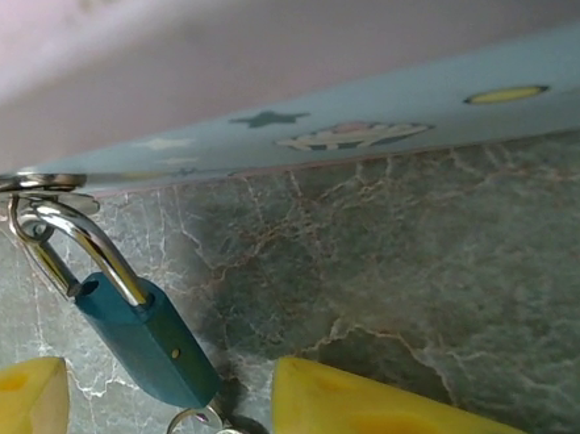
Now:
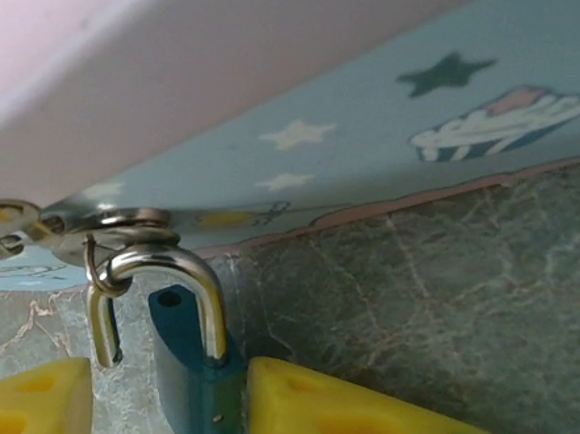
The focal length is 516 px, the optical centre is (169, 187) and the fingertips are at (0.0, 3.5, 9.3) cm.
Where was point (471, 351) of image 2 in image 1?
[328, 239]
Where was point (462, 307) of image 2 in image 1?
[325, 203]
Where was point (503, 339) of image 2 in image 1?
[351, 229]
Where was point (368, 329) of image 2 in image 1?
[256, 224]
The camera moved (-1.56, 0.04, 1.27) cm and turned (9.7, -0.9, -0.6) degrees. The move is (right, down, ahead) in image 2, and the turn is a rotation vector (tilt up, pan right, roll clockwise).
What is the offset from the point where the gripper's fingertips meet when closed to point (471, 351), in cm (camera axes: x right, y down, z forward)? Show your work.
Match in image 1: (328, 239)
Lens distortion: small
With the camera's turn undone = (328, 239) rotated by (-9.7, 0.9, 0.6) degrees = (341, 332)
Shift in x = 341 - 471 = -130 px
Pixels from centre = 341 - 169 = 172 px
Depth = (focal length * move right - pixels from centre * move ahead) / shift = (516 * (-1.56) - 172 * 1.27) / (-130) = (-804.96 - 218.44) / (-130) = -1023.4 / (-130) = 7.9 cm
Right of the camera = (x - centre x) * depth / focal length = (471 - 169) * 7.9 / 516 = 4.6 cm
Down from the camera = (y - centre y) * depth / focal length = (351 - 187) * 7.9 / 516 = 2.5 cm
Offset = (right, down, depth) - fingertips = (4.6, 2.5, 7.9) - (0.0, 3.5, 9.3) = (4.6, -1.0, -1.4) cm
Between the fingers? maybe
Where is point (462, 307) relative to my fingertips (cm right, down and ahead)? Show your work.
Match in image 1: (325, 203)
Lens distortion: small
With the camera's turn undone = (325, 203) rotated by (-9.7, 0.9, 0.6) degrees = (337, 294)
Shift in x = 337 - 462 = -125 px
Pixels from centre = 337 - 169 = 168 px
Depth = (focal length * move right - pixels from centre * move ahead) / shift = (516 * (-1.56) - 168 * 1.27) / (-125) = (-804.96 - 213.36) / (-125) = -1018.32 / (-125) = 8.1 cm
Right of the camera = (x - centre x) * depth / focal length = (462 - 169) * 8.1 / 516 = 4.6 cm
Down from the camera = (y - centre y) * depth / focal length = (307 - 187) * 8.1 / 516 = 1.9 cm
Offset = (right, down, depth) - fingertips = (4.6, 1.9, 8.1) - (0.0, 3.5, 9.3) = (4.6, -1.6, -1.2) cm
Between the fingers? no
